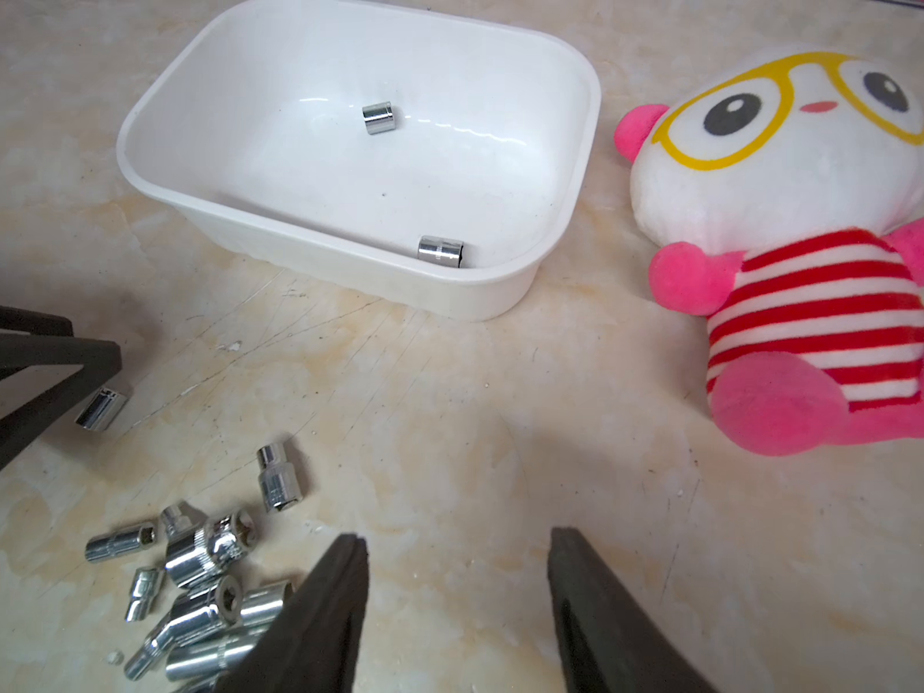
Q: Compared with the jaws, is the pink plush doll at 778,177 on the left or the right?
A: right
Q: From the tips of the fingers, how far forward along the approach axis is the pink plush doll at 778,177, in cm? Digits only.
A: 11.6
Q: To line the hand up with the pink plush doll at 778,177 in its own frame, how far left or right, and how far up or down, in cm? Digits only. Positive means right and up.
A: (13.9, 7.3)
